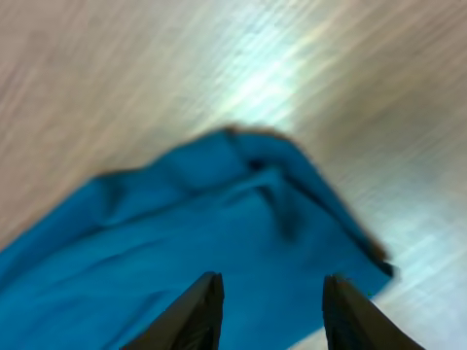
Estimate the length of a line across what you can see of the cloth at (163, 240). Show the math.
Physical span ≈ 27.9 cm
Opposite edges: (16, 240), (367, 240)
Apparent span = 367 − 16 = 351 px
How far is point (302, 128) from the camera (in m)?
0.209
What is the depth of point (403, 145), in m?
0.205
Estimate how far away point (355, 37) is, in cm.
18.9
